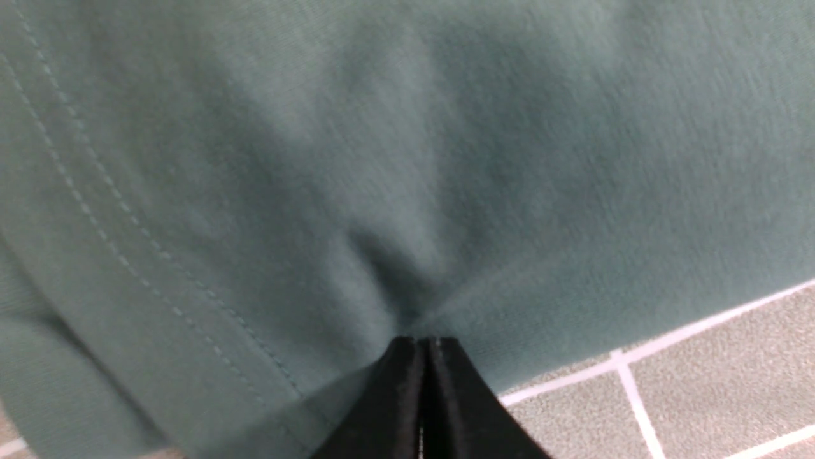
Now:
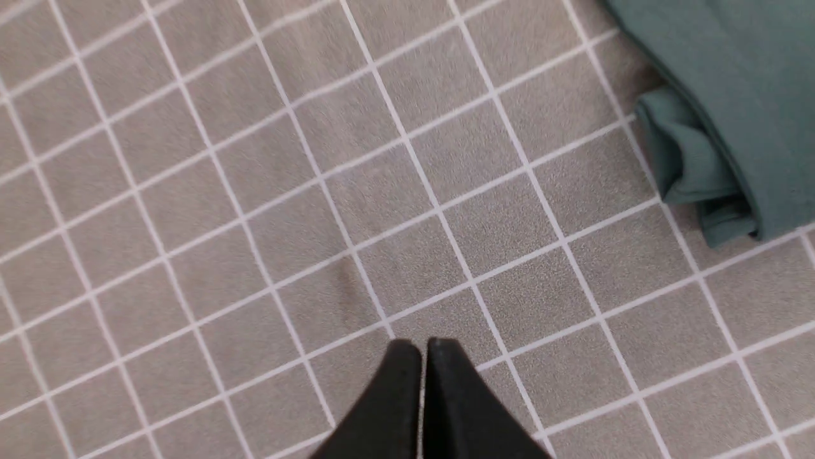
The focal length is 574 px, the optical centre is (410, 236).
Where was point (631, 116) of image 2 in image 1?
out of view
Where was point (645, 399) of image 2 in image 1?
out of view
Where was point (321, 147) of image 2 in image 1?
out of view
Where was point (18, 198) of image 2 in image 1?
out of view
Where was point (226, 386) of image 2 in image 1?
out of view
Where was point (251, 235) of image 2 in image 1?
out of view
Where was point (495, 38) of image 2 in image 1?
out of view
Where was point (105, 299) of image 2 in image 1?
out of view
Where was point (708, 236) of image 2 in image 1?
out of view
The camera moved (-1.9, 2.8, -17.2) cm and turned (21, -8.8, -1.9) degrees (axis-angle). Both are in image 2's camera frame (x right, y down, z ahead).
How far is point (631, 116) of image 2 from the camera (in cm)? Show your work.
Same point in image 1: out of view, so can't triangulate
Estimated depth ≈ 26.7 cm
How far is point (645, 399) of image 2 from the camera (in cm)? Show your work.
Same point in image 1: out of view, so can't triangulate
Estimated depth ≈ 26.7 cm
